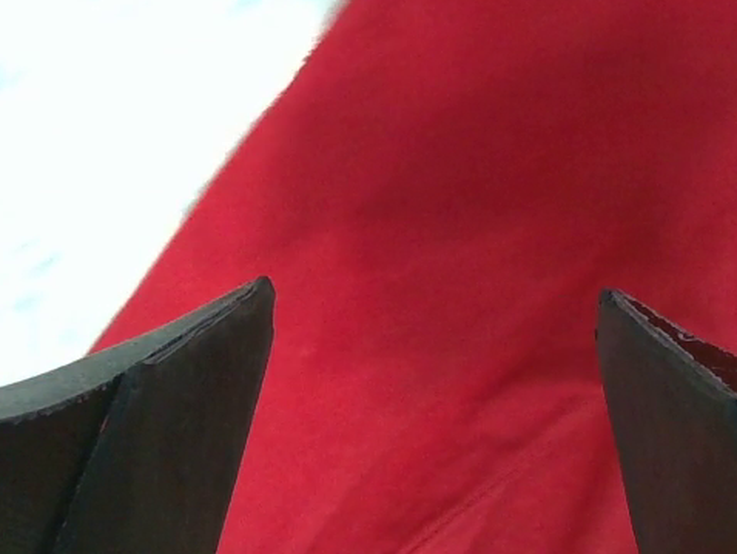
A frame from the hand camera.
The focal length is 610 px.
how far is the red cloth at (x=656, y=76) off the gripper centerline, left or right (inches)? Answer: Probably 2.6 inches to the right.
what's the forward distance to the red cloth from the fingertips along the approach axis
[inches] Answer: The red cloth is 2.8 inches ahead.
